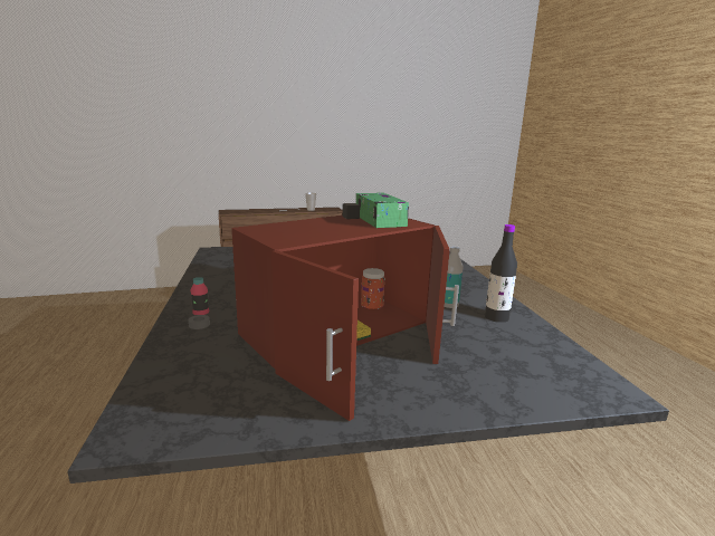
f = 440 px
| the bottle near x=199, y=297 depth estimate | 1.33 meters |
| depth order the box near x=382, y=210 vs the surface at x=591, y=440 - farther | The surface at x=591, y=440 |
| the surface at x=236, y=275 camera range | 1.17 meters |
